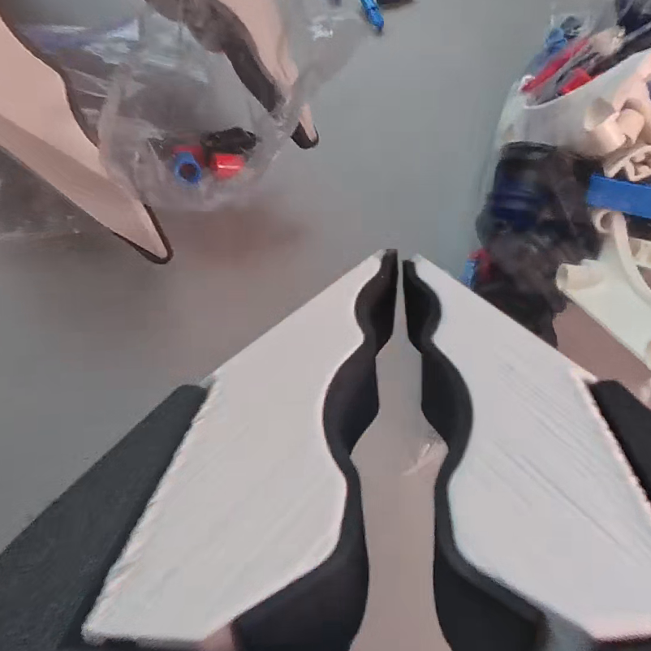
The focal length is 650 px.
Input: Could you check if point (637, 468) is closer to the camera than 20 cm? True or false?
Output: True
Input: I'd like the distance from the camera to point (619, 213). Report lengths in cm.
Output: 16.9 cm
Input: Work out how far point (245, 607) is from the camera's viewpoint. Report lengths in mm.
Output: 67 mm
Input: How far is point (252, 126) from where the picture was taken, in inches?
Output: 7.6 in
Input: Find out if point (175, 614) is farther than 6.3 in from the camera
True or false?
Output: False
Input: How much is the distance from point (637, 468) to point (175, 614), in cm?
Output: 5.6 cm
